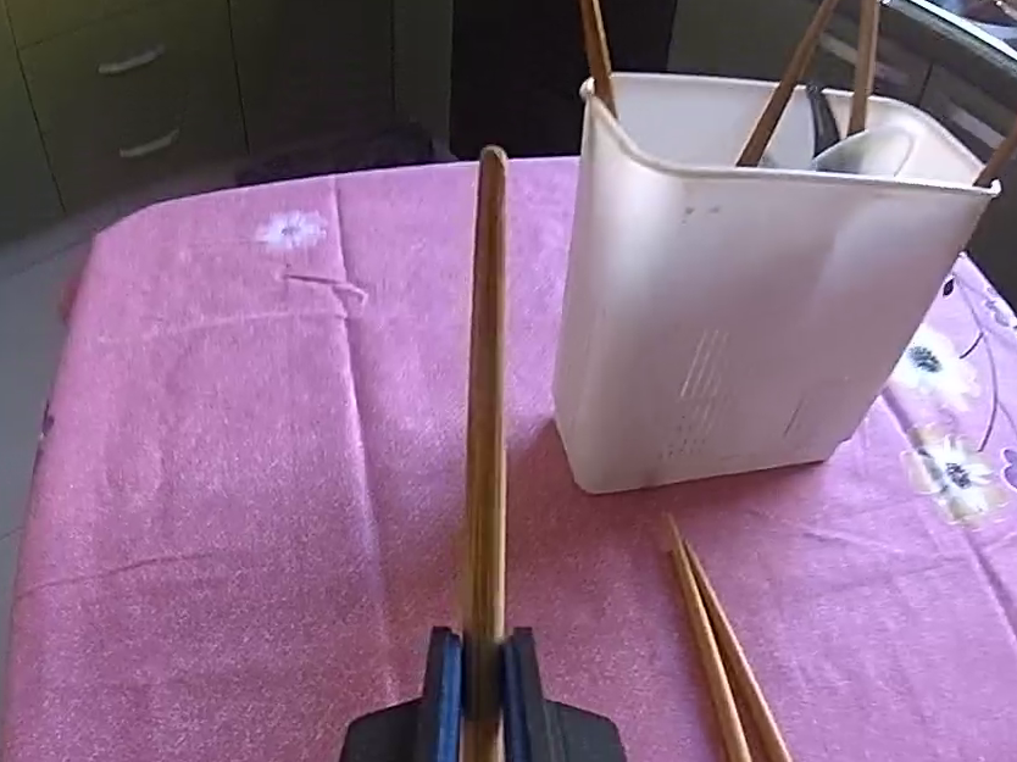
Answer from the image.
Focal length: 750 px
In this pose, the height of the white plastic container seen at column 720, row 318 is 6.1 inches.
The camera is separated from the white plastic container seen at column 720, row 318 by 9.0 inches.
